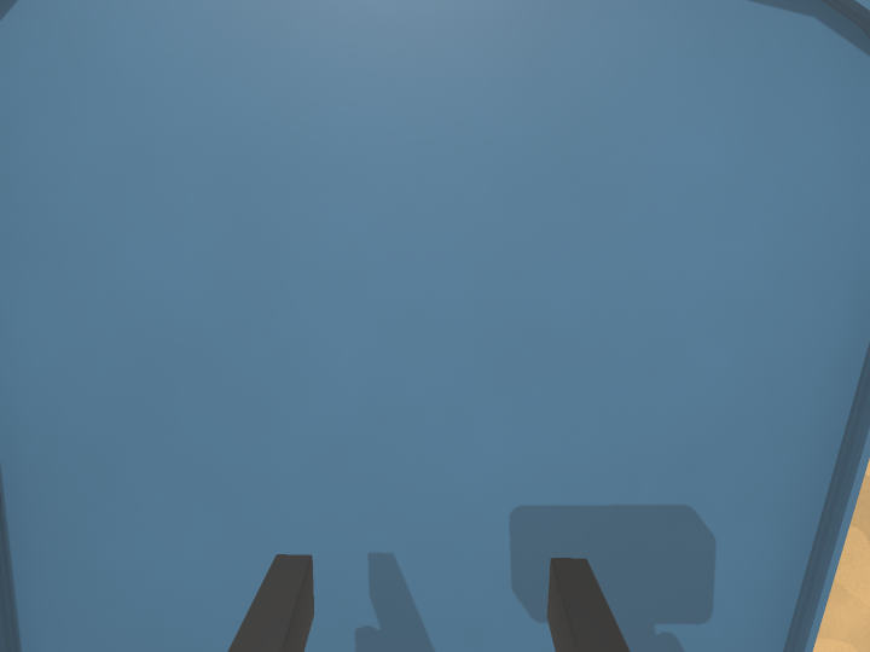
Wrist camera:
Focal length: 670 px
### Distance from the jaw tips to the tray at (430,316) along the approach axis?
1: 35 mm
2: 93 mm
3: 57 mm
3: 57 mm

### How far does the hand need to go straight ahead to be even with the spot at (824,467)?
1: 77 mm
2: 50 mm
2: 50 mm

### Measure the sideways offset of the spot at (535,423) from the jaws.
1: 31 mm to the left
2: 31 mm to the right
2: 31 mm to the right

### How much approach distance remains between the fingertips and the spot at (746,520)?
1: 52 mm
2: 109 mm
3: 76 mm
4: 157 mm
1: 52 mm

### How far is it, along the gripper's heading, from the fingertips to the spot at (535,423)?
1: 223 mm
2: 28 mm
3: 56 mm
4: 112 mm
3: 56 mm

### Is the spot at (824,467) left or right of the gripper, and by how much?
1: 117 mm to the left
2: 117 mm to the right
2: 117 mm to the right

